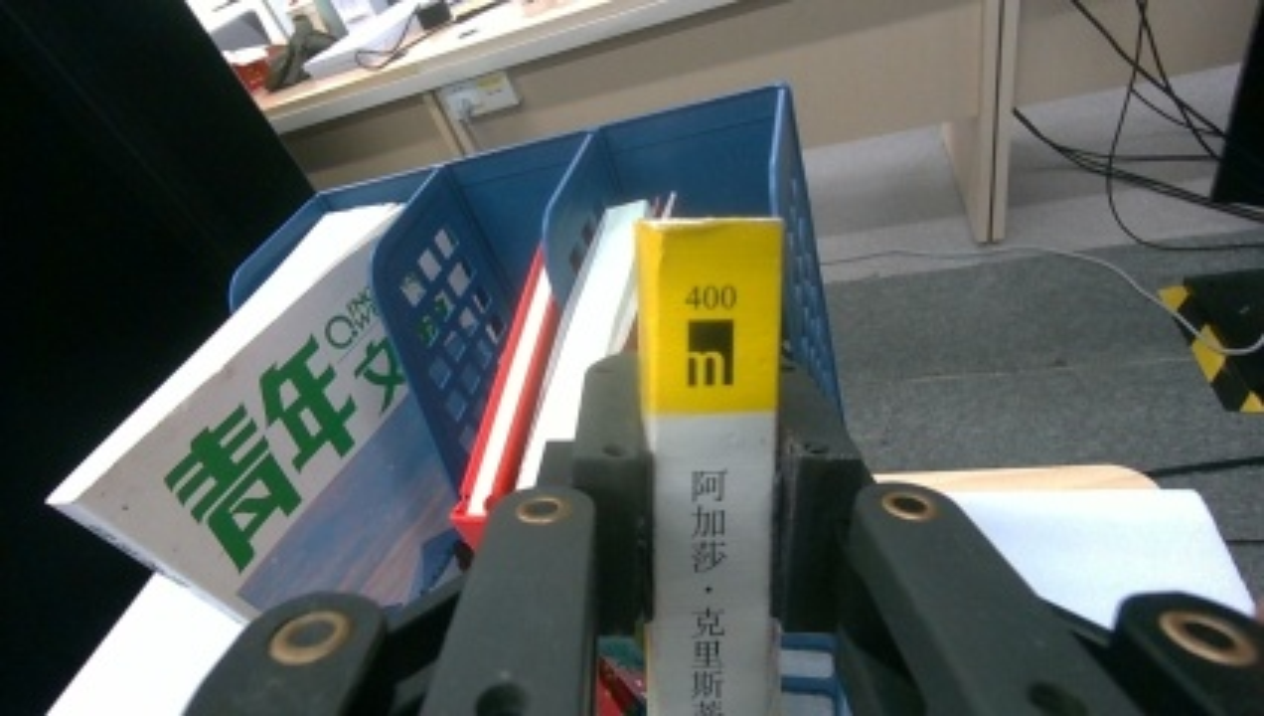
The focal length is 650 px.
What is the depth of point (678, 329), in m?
0.076
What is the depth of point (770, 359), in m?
0.077
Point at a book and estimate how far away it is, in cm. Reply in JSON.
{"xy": [269, 454], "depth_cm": 27.7}
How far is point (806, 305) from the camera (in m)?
0.259
